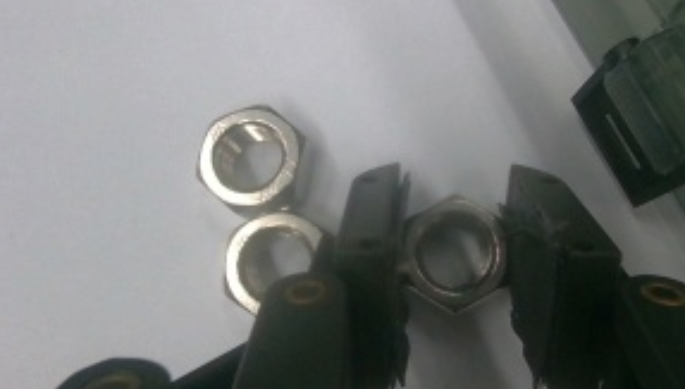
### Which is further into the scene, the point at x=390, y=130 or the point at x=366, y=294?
point at x=390, y=130

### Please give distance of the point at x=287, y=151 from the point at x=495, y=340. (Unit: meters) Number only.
0.058

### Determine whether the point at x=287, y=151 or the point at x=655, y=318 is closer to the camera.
point at x=655, y=318

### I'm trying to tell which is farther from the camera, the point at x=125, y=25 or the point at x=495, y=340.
point at x=125, y=25

